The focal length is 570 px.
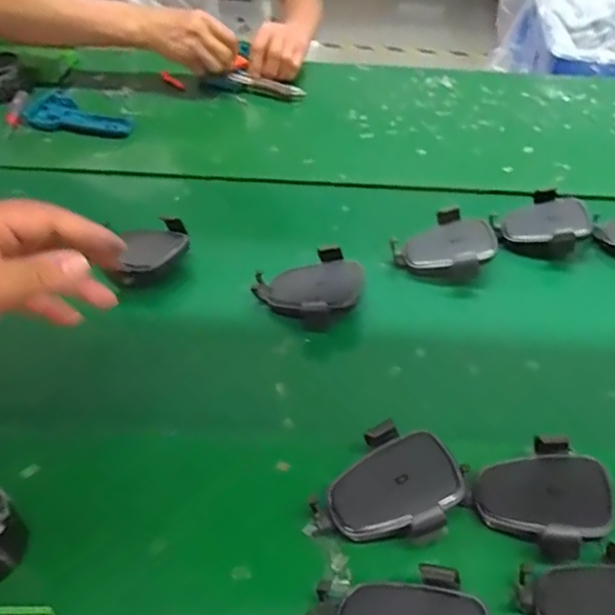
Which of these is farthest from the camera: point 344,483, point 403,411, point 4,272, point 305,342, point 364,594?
point 305,342

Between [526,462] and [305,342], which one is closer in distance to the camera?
[526,462]

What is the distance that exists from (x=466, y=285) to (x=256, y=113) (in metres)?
0.48

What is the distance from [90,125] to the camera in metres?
0.89

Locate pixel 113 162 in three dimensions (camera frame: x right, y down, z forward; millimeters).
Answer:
(-269, -201, 880)

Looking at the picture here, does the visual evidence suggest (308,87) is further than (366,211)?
Yes

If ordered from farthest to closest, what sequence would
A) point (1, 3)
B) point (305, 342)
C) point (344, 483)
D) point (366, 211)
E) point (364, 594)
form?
point (1, 3), point (366, 211), point (305, 342), point (344, 483), point (364, 594)

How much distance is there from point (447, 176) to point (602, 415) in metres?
0.43

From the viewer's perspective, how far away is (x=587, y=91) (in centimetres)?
97.3

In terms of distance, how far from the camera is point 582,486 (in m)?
0.43

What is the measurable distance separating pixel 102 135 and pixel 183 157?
0.394ft

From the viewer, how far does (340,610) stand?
14.80 inches

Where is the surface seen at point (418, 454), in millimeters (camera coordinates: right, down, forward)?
(89, 118, 440)

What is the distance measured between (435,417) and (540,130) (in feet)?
1.86

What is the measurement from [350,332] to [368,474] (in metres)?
0.19

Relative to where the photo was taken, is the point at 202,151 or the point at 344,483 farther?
the point at 202,151

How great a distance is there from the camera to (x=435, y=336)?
593mm

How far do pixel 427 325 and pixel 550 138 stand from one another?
1.465 feet

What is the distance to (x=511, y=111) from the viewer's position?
3.023 ft

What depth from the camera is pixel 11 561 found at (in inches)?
16.14

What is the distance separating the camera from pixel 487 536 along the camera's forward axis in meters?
0.42

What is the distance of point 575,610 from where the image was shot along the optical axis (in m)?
0.36

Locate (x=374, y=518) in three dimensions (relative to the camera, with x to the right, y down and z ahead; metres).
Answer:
(0.052, 0.161, 0.421)
